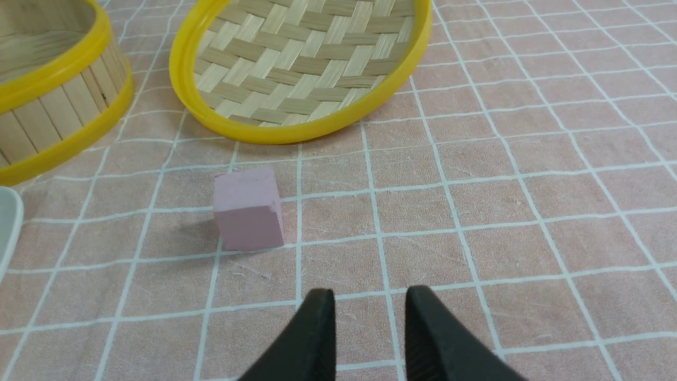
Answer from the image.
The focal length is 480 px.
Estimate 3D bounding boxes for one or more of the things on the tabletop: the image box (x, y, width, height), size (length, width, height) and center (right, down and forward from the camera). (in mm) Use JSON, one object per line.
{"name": "pink cube", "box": [214, 167, 70, 84], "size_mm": [36, 34, 34], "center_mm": [-51, 13, 284]}

